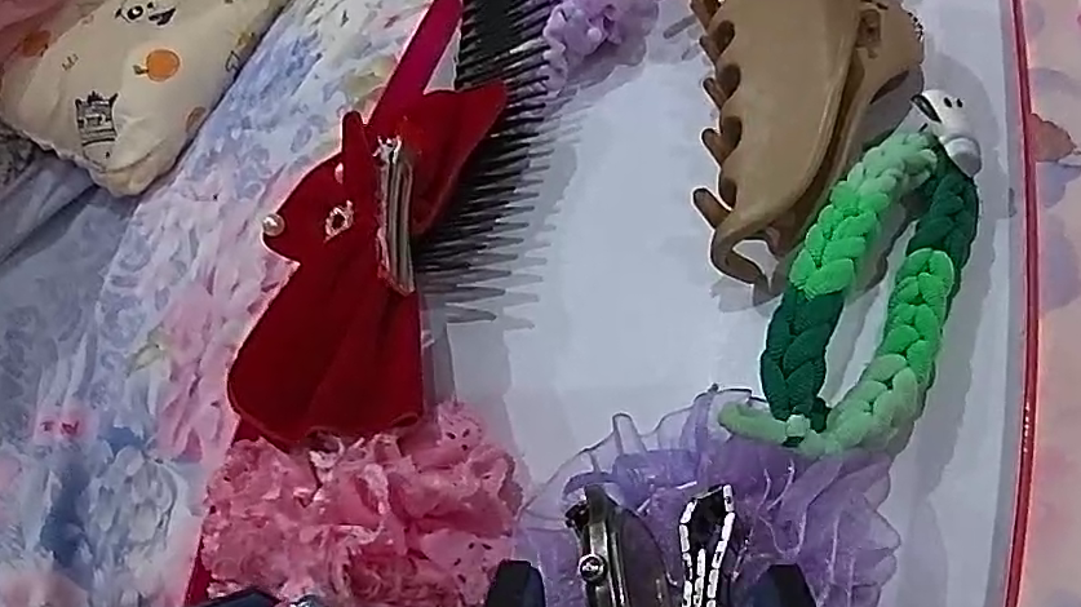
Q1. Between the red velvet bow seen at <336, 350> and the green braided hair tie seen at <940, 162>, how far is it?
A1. 149 millimeters

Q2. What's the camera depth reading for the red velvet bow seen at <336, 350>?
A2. 188 millimeters

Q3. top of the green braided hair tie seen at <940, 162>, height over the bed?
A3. 29 millimeters

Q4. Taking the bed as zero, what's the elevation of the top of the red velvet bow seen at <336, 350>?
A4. 51 millimeters

